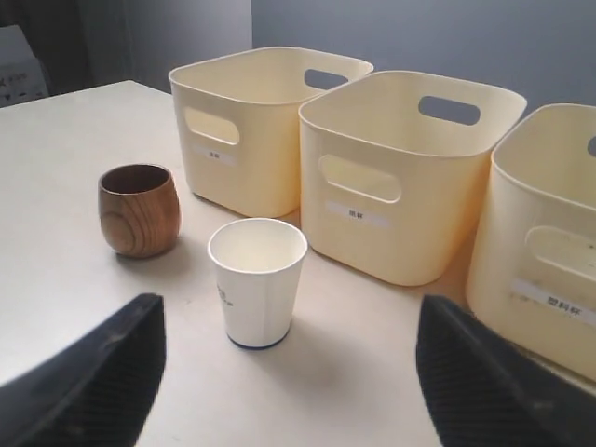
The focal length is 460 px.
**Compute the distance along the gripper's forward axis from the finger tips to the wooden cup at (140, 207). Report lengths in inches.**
Roughly 11.4 in

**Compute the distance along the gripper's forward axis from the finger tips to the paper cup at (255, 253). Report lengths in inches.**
Roughly 9.6 in

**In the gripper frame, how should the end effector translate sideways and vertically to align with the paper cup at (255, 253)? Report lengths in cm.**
Left by 3.1 cm and down by 10.1 cm

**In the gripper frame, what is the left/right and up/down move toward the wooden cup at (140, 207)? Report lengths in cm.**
Left by 13.8 cm and down by 7.6 cm

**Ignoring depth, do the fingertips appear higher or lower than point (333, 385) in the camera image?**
Higher

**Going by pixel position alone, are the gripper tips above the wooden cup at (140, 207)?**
No

